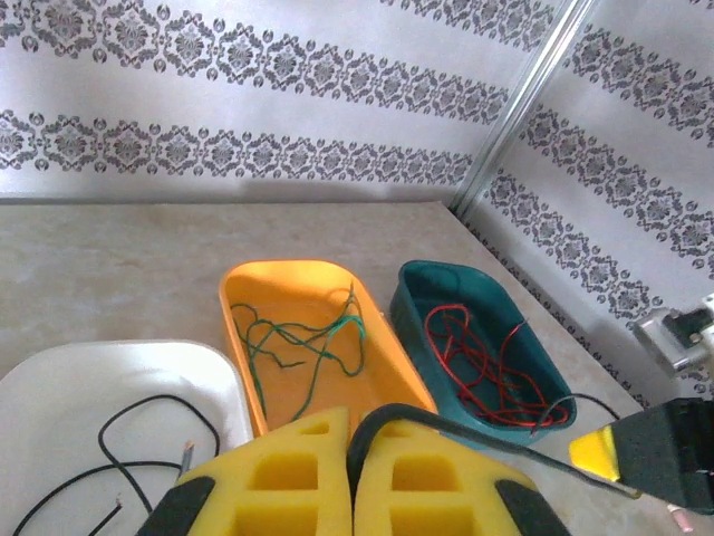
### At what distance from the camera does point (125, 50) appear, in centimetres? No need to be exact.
Estimated at 47 cm.

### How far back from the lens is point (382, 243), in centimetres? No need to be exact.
Looks like 70 cm.

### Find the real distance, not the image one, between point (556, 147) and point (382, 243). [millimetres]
Approximately 359 mm.

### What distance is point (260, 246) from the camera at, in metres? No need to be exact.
Maybe 0.59 m.

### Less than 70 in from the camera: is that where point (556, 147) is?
Yes.

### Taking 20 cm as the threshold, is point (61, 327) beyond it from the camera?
Yes.

